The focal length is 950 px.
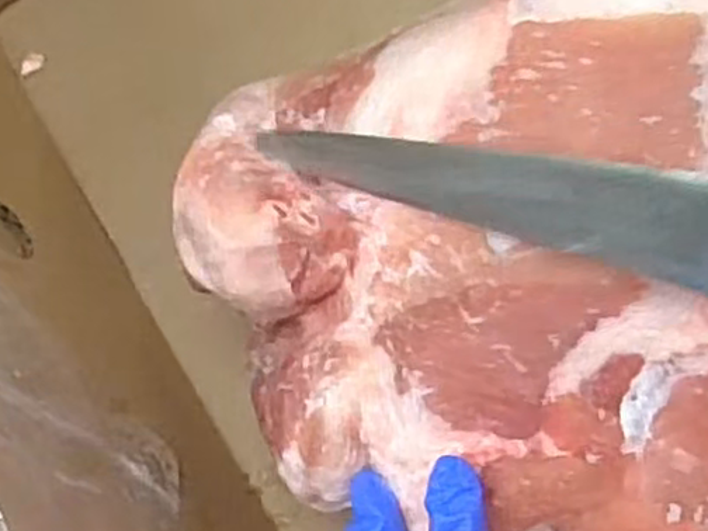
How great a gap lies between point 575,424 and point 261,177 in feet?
0.467

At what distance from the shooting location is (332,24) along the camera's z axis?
19.41 inches

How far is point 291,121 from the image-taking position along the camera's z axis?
368 mm

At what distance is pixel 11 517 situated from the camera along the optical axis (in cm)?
29.9

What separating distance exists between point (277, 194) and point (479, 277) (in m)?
0.081

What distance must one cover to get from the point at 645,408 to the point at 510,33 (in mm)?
126

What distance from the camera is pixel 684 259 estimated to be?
0.247 metres

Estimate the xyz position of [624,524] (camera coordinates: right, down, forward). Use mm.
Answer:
(84, 80, 281)

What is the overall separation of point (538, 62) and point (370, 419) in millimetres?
129

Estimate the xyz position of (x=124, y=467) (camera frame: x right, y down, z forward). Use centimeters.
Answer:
(-8.2, 7.5, 36.3)

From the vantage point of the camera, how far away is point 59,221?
44.7 centimetres

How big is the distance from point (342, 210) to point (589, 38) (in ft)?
0.332

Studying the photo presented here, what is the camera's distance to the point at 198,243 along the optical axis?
35.5cm

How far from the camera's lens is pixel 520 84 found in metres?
0.300

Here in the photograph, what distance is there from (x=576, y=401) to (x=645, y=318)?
1.32 inches

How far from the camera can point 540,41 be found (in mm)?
298

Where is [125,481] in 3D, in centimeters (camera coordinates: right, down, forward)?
(-8.0, 7.9, 35.8)

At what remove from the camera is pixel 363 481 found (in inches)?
12.90
